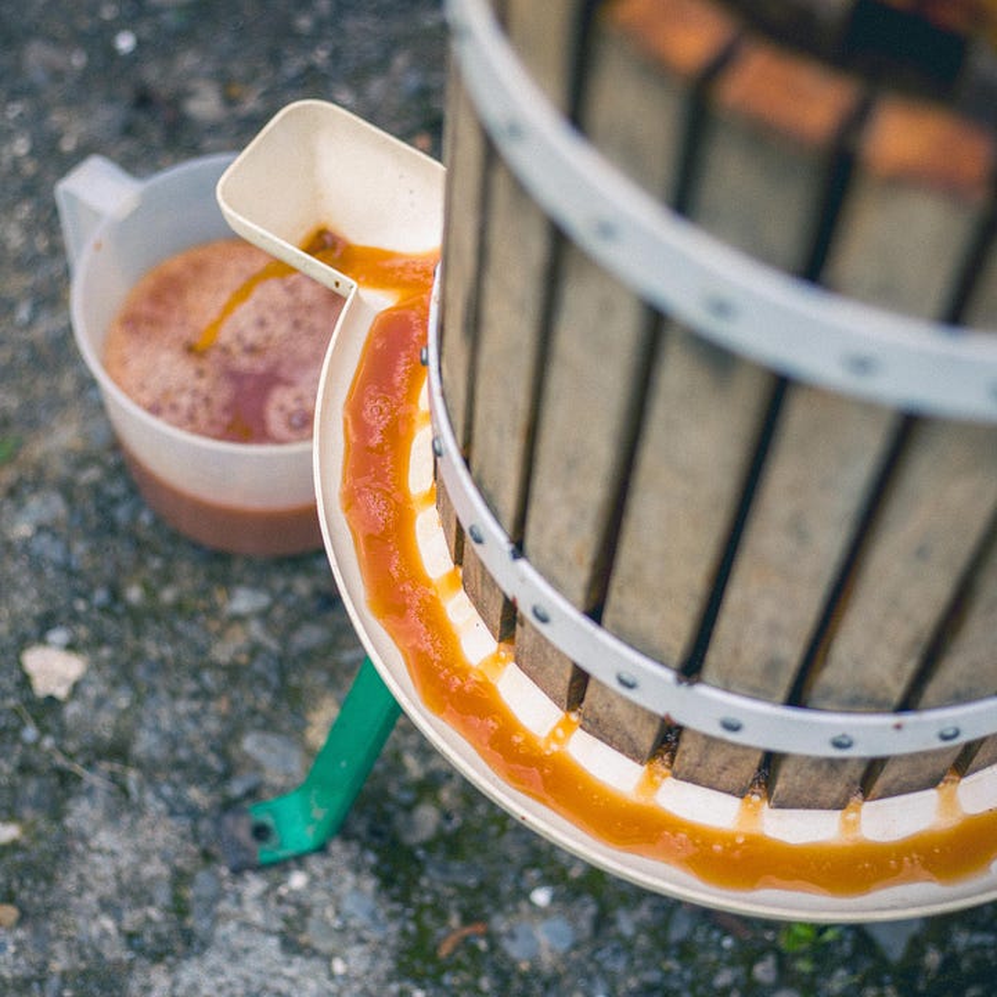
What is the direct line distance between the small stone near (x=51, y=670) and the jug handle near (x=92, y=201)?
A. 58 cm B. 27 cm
B.
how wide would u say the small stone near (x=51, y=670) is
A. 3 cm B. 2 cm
A.
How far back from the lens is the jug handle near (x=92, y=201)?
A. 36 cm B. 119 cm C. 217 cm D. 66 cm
B.
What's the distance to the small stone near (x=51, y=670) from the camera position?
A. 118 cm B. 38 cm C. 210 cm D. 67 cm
A.
